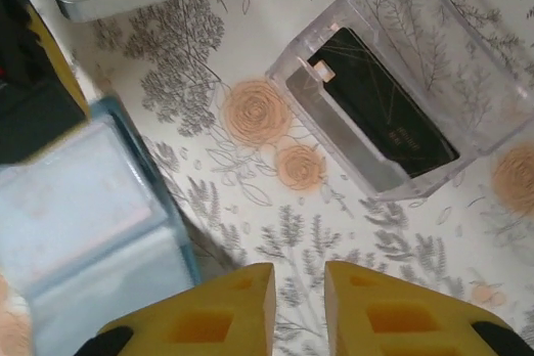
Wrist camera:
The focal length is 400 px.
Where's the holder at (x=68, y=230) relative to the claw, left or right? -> left
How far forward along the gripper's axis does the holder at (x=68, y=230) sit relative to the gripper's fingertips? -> about 11.3 centimetres
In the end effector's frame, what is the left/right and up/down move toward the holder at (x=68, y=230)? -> left by 13.1 centimetres, down by 7.8 centimetres
